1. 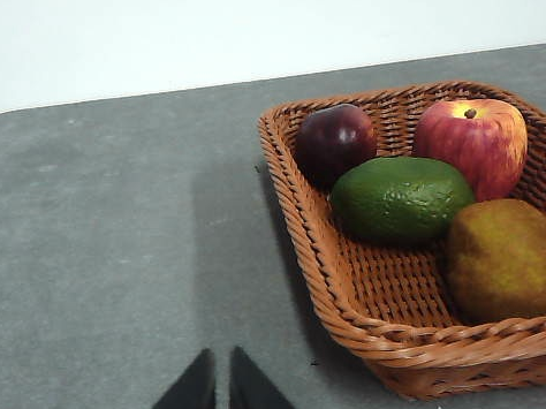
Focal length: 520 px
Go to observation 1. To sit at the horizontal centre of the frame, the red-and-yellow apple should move left.
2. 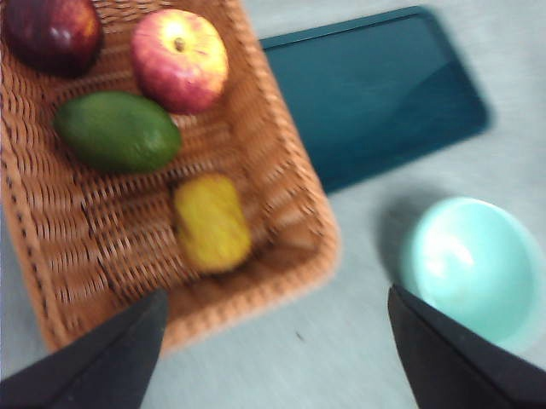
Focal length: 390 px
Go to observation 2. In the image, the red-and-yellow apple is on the left.
